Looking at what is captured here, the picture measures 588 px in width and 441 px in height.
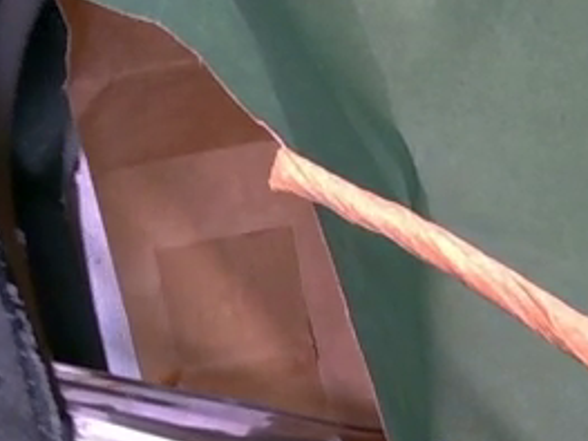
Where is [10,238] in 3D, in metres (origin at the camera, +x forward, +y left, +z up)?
(0.195, 0.059, -0.004)

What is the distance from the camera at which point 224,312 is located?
224 mm

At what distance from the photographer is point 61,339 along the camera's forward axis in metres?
0.23

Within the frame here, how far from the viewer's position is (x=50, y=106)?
0.23 metres

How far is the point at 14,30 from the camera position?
195 mm

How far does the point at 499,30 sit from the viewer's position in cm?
23.2

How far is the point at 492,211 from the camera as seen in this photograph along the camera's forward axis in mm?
230

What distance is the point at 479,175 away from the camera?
0.23 metres

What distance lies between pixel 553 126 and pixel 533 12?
1.18 inches

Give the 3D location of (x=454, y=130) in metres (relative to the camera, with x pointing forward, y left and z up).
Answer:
(0.230, -0.042, 0.023)

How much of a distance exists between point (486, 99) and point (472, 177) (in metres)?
0.02

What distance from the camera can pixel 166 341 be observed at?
0.23 m

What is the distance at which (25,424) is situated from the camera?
195mm

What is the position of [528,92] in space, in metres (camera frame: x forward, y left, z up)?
(0.233, -0.062, 0.034)
